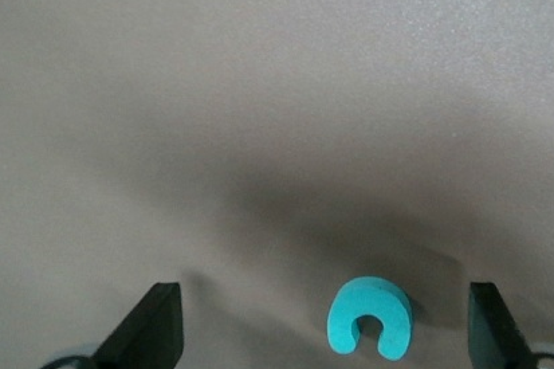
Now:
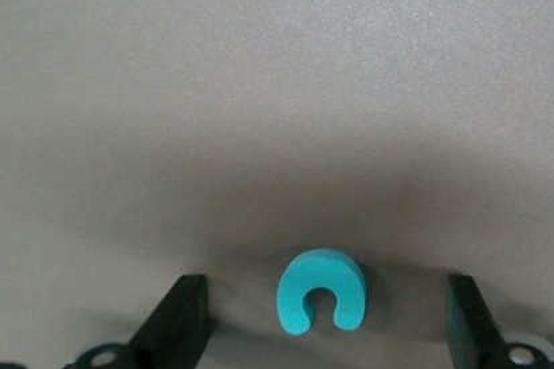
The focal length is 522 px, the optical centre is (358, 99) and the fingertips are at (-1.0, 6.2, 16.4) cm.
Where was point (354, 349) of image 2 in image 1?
out of view
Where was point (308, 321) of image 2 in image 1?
[354, 343]
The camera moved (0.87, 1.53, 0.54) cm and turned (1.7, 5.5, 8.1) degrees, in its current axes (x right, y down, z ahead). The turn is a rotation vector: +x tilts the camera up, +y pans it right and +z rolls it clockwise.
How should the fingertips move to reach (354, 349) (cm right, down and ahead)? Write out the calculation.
In image 1: out of view, so can't triangulate
Depth ≈ 15.0 cm
Right of the camera = (x - centre x) × depth / focal length = (354 - 358) × 15.0 / 522 = -0.1 cm
Down from the camera = (y - centre y) × depth / focal length = (349 - 99) × 15.0 / 522 = 7.2 cm
From the fingertips = (right, down, depth) - fingertips = (-0.1, 7.2, 15.0) - (-1.0, 6.2, 16.4) = (0.9, 1.0, -1.4) cm
If I closed now, would that point be between the fingertips? yes
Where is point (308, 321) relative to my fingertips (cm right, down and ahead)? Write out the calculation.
In image 1: (354, 343)
Lens distortion: small
Without the rotation = (354, 343) rotated by (-1.7, -5.5, -8.1) degrees = (340, 364)
Shift in y = 364 - 321 = 43 px
Pixels from centre = 364 - 99 = 265 px
Depth = (focal length × move down - pixels from centre × move ahead) / shift = (522 × 1.53 - 265 × 0.54) / 43 = (798.66 - 143.1) / 43 = 655.56 / 43 = 15.2 cm
Right of the camera = (x - centre x) × depth / focal length = (308 - 358) × 15.2 / 522 = -1.5 cm
Down from the camera = (y - centre y) × depth / focal length = (321 - 99) × 15.2 / 522 = 6.5 cm
From the fingertips = (right, down, depth) - fingertips = (-1.5, 6.5, 15.2) - (-1.0, 6.2, 16.4) = (-0.5, 0.3, -1.2) cm
If I closed now, would that point be between the fingertips? yes
